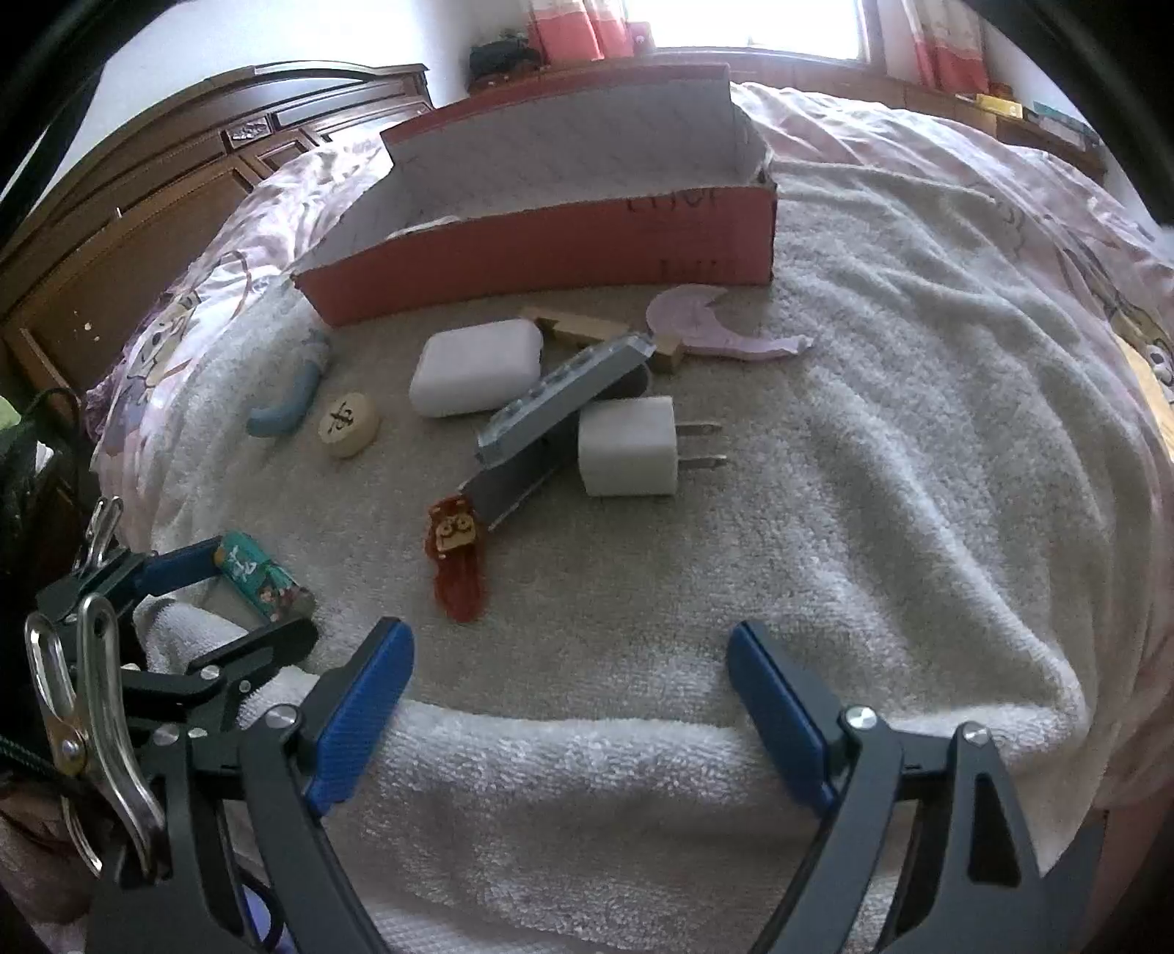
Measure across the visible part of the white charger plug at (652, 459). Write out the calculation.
Real span ≈ 2.9 cm
Edges: (651, 397), (653, 495)
Apparent span = √((653 − 651)² + (495 − 397)²) = 98 px
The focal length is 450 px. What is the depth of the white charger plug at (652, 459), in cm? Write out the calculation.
Depth = focal length × real span ÷ apparent span = 450 × 2.9 ÷ 98 = 13.3 cm
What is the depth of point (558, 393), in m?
0.13
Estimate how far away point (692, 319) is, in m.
0.17
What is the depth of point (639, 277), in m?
0.19
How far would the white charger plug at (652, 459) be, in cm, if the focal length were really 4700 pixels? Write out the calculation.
Depth = focal length × real span ÷ apparent span = 4700 × 2.9 ÷ 98 = 139.1 cm
